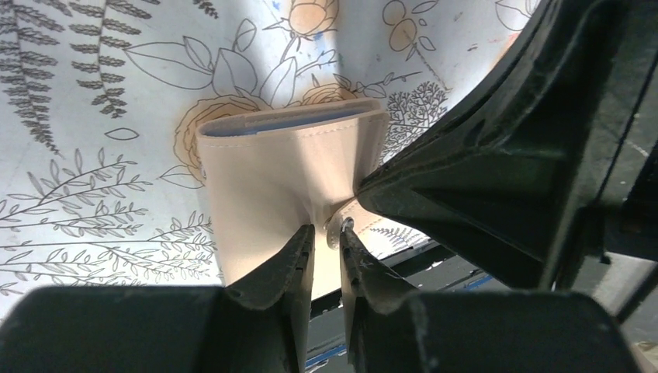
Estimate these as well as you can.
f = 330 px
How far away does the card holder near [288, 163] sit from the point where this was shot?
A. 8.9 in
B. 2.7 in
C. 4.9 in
C
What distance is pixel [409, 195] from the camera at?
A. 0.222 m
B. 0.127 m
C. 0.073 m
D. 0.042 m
B
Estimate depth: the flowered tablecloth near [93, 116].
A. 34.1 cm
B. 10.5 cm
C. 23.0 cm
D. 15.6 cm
B
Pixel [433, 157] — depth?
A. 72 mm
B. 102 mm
B
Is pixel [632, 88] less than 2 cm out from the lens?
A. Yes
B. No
B
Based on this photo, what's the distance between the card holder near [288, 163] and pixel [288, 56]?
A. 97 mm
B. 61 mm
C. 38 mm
C
